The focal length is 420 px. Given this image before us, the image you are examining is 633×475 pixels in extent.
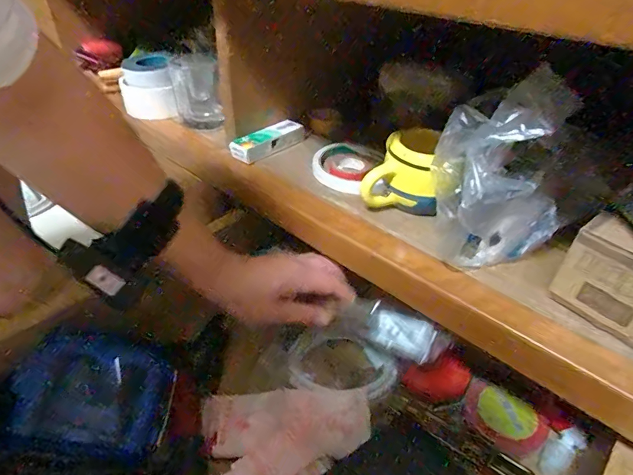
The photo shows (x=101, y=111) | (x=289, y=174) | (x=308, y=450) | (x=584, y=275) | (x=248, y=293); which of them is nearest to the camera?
(x=584, y=275)

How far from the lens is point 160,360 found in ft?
1.388

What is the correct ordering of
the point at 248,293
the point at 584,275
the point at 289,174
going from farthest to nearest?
the point at 289,174, the point at 248,293, the point at 584,275

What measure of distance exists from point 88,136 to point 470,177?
277mm

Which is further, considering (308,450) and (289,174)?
(289,174)

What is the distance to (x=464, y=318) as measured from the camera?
0.318 metres

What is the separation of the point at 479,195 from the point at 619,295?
0.109 metres

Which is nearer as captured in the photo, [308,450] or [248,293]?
[308,450]

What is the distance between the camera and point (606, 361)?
0.273 meters

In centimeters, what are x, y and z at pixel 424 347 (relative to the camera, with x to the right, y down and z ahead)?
(9.4, 9.6, 36.7)

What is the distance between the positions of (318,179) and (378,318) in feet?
0.519

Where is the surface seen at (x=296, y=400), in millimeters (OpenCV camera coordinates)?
(-18, 152, 393)

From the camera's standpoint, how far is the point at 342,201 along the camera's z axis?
41.9 cm

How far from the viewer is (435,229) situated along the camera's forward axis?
0.379 m

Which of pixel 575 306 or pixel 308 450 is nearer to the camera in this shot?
pixel 575 306

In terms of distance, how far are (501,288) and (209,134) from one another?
1.294 ft

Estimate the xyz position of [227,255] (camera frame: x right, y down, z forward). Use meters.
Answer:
(-0.087, 0.018, 0.411)

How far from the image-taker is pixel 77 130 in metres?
0.309

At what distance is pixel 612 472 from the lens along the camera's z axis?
0.911 feet

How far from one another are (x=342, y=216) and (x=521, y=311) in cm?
17.1

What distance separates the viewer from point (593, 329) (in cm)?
29.3

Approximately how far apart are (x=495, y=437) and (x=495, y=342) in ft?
0.447

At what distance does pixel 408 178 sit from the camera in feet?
1.232
